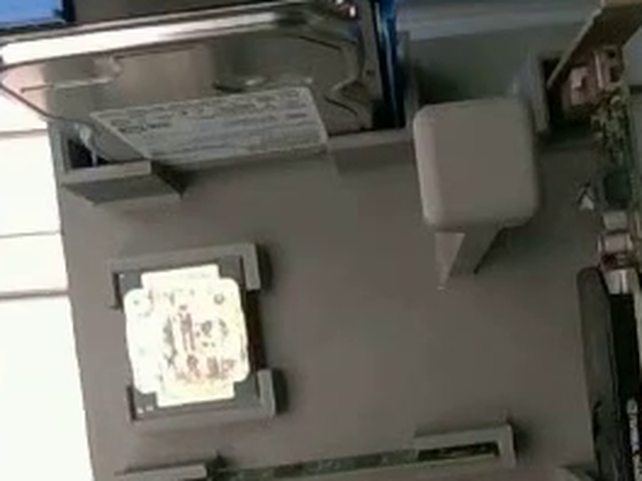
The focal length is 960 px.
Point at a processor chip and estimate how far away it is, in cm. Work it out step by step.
Pixel: (188, 341)
Opposite edges: (178, 268), (195, 401)
Span in the image = √((195 - 178)² + (401 - 268)²) = 134 px
True span ≈ 4.9 cm
Depth = focal length × true span / span in the image = 960 × 4.9 / 134 = 35.1 cm
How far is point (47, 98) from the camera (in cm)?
25.0
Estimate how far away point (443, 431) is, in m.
0.362
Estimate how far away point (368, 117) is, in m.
0.315
